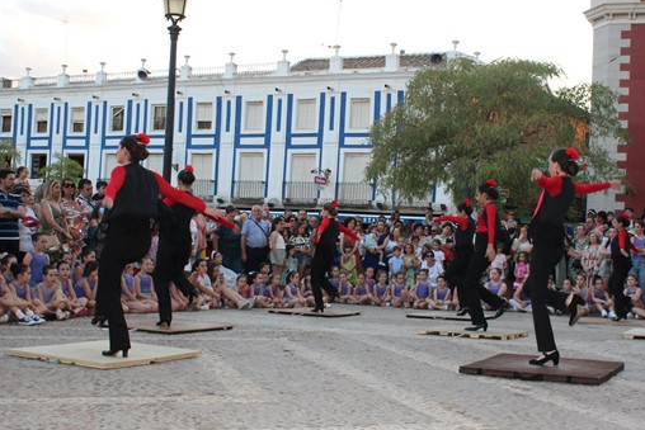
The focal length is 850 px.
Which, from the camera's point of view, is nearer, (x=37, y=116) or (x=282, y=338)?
(x=282, y=338)

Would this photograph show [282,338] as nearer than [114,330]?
No

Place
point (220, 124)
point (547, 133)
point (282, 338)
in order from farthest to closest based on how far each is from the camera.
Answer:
point (220, 124), point (547, 133), point (282, 338)

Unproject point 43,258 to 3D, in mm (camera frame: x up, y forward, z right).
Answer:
(-599, 11961, -3866)

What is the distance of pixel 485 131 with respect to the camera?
82.5ft

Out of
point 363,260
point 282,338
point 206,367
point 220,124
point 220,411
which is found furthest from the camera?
point 220,124

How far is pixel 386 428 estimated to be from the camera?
506cm

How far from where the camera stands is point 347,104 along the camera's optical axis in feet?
135

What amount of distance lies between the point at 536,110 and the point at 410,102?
410 centimetres

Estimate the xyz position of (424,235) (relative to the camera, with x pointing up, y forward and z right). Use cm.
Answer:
(-44, 1834, 220)

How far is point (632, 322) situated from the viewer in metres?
13.7

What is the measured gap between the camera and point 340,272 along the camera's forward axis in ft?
57.0

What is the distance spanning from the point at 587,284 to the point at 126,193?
1073 centimetres

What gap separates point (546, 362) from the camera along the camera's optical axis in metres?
7.42

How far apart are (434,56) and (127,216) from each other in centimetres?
3321

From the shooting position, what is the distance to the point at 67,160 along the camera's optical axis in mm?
45794

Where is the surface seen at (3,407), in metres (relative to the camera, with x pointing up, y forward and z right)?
(-1.18, 5.26, -1.95)

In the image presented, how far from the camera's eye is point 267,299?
15068 millimetres

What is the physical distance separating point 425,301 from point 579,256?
3.03 metres

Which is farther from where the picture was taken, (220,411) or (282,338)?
(282,338)

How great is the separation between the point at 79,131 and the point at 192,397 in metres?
45.0

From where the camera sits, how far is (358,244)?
17.7 meters

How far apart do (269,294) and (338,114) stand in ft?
87.5
